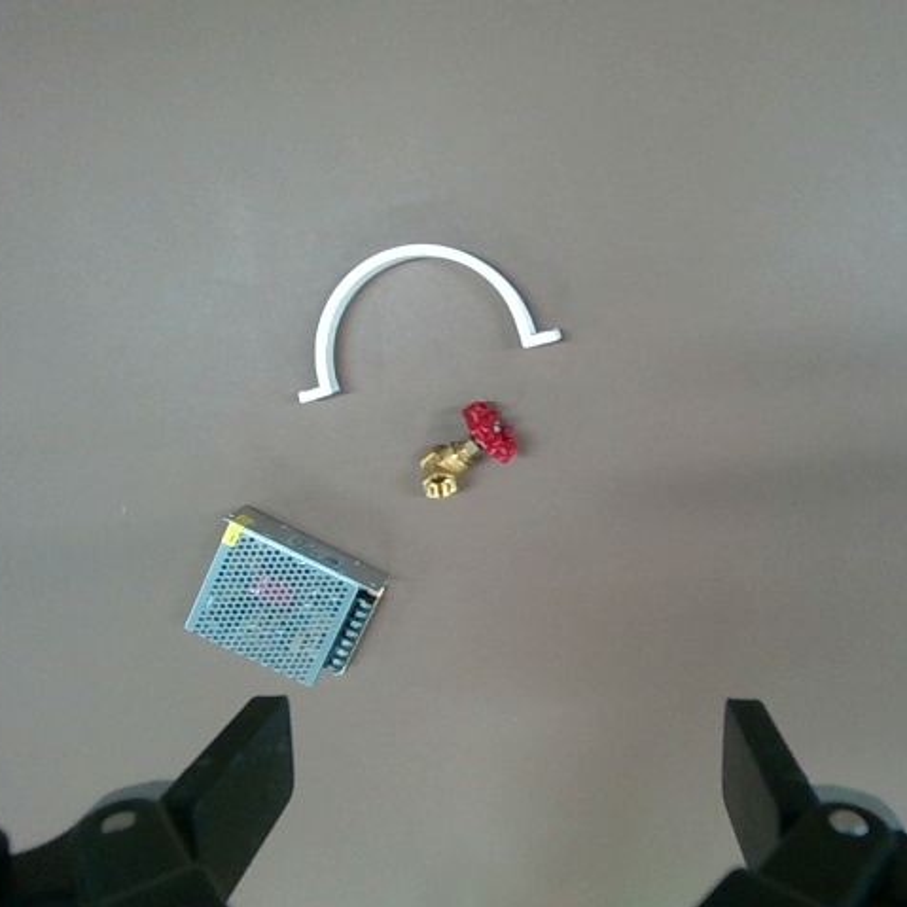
### The white clamp is the target. How far do I shift sideways and vertically to align?
Options: right: 8.4 centimeters, up: 18.2 centimeters | left: 8.4 centimeters, down: 18.2 centimeters | left: 8.4 centimeters, up: 18.2 centimeters | right: 8.4 centimeters, down: 18.2 centimeters
left: 8.4 centimeters, up: 18.2 centimeters

### What forward advance puts the fingertips level with the red valve handle?
Options: 62.9 centimeters | 37.3 centimeters
37.3 centimeters

### Please state the horizontal and vertical adjustment that aligns the gripper's axis with the red valve handle.
Options: right: 3.5 centimeters, down: 5.3 centimeters | left: 3.5 centimeters, up: 5.3 centimeters | left: 3.5 centimeters, down: 5.3 centimeters | right: 3.5 centimeters, up: 5.3 centimeters
left: 3.5 centimeters, up: 5.3 centimeters

### Along the tool's pointing axis, how far past the tip is the white clamp?
Options: 69.8 centimeters | 21.0 centimeters | 38.3 centimeters | 11.5 centimeters
38.3 centimeters

